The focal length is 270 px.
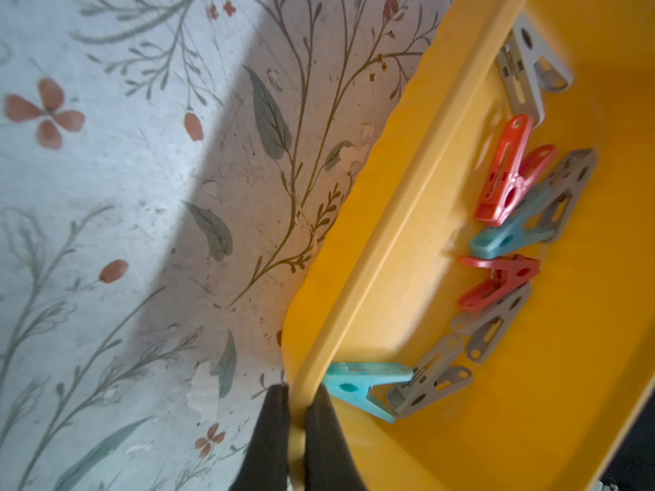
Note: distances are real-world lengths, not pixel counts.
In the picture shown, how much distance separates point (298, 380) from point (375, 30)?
5.17 inches

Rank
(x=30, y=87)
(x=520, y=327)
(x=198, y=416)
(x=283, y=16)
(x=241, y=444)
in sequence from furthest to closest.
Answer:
(x=520, y=327), (x=241, y=444), (x=198, y=416), (x=283, y=16), (x=30, y=87)

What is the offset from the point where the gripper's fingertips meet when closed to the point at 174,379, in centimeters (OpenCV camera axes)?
(-5.4, 0.0, 1.0)

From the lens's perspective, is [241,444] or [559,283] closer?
[241,444]

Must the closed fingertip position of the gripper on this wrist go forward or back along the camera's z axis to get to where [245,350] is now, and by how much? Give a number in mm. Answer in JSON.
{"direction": "forward", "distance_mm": 28}

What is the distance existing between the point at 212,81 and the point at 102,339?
8.5 centimetres

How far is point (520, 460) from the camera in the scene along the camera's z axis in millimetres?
174

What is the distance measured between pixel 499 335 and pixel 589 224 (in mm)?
85

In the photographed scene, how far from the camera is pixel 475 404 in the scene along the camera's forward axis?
19.7 centimetres

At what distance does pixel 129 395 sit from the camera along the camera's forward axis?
9.5cm

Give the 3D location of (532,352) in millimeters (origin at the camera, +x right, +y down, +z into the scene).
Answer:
(131, 64, 187)

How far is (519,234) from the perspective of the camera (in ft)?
0.57

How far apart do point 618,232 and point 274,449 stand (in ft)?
0.72

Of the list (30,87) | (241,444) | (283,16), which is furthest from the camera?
(241,444)

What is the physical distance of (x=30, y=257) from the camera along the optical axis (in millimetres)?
68

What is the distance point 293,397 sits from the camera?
7.8 cm

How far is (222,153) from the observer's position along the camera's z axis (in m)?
0.09

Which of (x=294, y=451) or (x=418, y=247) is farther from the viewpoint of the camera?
(x=418, y=247)

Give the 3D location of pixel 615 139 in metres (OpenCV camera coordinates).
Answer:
(0.173, -0.060, 0.178)

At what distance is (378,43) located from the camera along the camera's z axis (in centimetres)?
12.1

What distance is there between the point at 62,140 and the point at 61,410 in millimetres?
78

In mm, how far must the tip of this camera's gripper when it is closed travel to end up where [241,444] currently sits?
76

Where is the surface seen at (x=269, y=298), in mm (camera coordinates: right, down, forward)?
(-27, 23, 123)

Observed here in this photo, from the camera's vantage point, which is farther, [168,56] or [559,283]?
[559,283]

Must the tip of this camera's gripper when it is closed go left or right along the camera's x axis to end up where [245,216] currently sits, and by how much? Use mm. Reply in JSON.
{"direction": "left", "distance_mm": 26}

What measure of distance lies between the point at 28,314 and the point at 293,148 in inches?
3.78

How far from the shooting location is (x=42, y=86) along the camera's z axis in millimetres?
61
